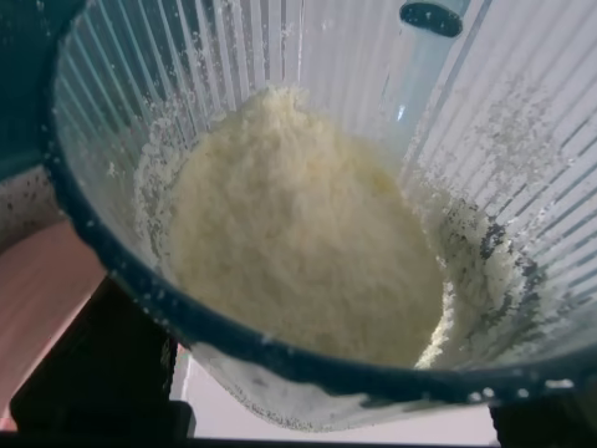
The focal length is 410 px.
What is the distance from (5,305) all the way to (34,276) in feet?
0.046

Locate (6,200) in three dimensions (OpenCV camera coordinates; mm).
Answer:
(-123, -10, 166)

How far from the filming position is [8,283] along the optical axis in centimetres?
15.5

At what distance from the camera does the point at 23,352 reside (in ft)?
0.452

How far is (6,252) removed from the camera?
0.173 m

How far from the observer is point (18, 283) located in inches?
6.06

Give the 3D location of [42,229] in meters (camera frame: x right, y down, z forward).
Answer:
(-0.123, 0.003, 0.189)

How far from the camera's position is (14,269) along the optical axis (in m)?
0.160

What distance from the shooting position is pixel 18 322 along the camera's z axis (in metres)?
0.143

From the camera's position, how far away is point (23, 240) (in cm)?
17.9

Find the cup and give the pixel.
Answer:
[539,137]

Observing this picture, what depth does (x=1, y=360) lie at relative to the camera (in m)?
0.138
